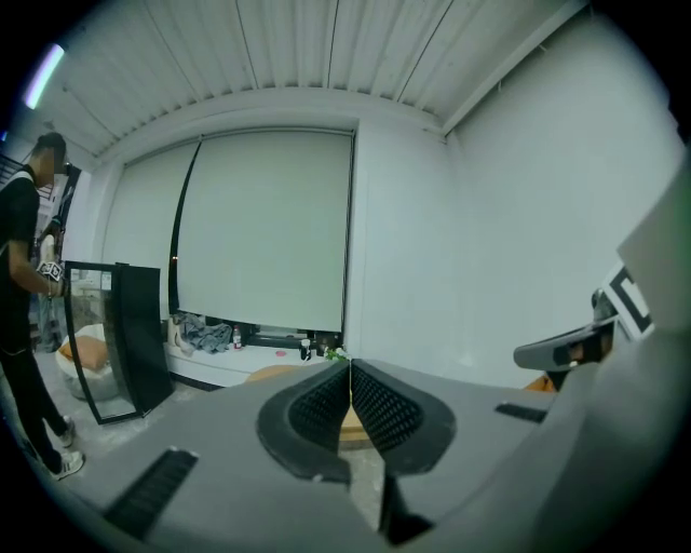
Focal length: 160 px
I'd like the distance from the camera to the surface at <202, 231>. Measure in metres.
1.188 m

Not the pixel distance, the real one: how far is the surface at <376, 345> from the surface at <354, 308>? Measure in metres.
0.345 m

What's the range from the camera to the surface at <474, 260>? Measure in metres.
1.171 m

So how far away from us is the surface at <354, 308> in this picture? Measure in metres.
1.176 m

